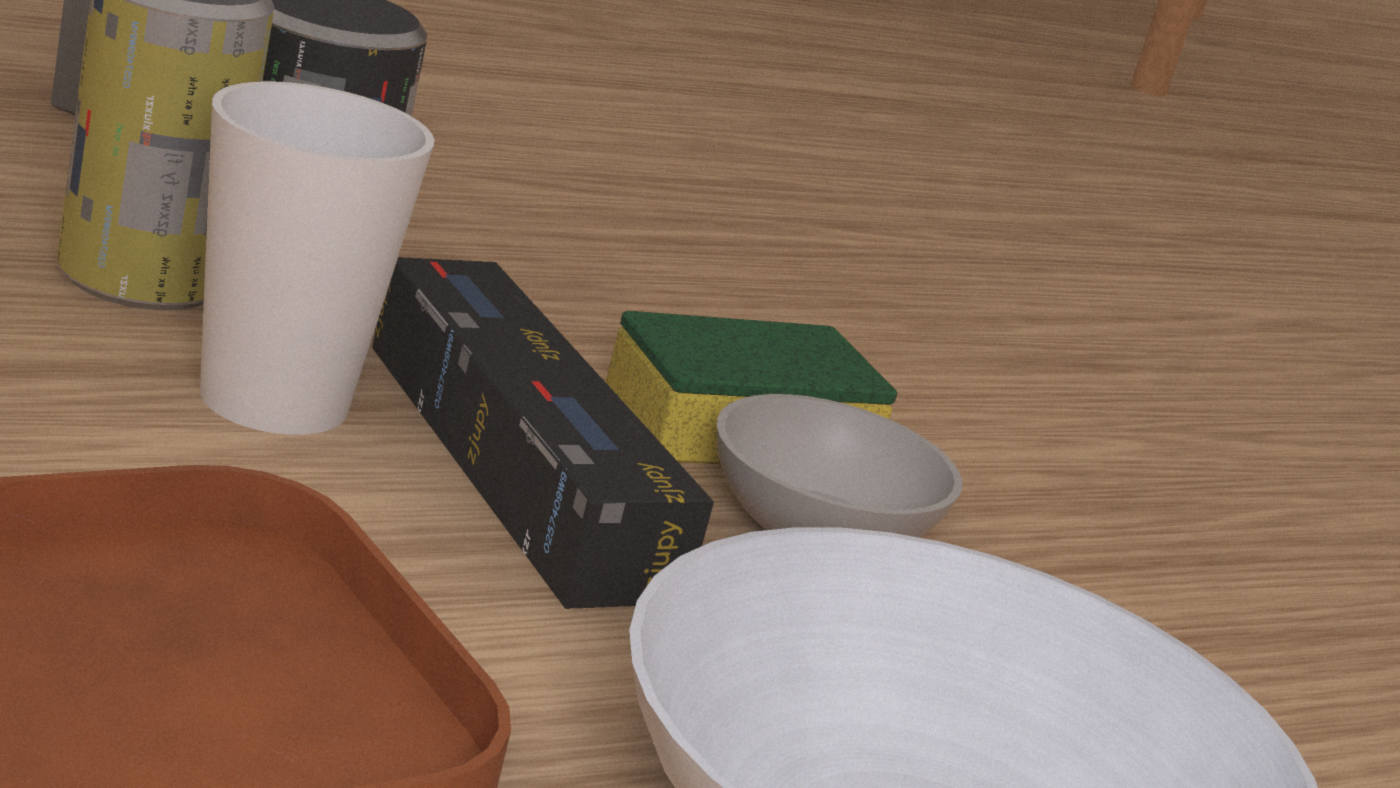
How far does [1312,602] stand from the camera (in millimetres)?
824

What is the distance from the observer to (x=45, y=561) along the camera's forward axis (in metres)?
0.62

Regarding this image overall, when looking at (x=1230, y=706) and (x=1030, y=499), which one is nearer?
(x=1230, y=706)

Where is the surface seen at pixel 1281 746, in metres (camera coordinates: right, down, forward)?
(0.164, 0.100, 0.598)

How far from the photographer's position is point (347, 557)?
653 mm

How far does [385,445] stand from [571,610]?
0.378ft

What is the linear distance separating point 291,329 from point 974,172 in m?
0.64

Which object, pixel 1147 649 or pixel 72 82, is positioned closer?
pixel 1147 649

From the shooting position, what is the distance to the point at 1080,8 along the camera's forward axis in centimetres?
185.4

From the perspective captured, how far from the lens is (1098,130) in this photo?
1.45 meters

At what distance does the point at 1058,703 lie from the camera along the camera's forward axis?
25.54 inches

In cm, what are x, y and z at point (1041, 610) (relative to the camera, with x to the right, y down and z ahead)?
(10.6, 6.7, 65.8)

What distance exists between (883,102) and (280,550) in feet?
2.61

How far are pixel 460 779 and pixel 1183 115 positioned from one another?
1139 mm

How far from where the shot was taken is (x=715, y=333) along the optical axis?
832mm

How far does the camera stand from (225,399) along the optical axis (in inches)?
29.14

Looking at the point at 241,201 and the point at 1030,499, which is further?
the point at 1030,499
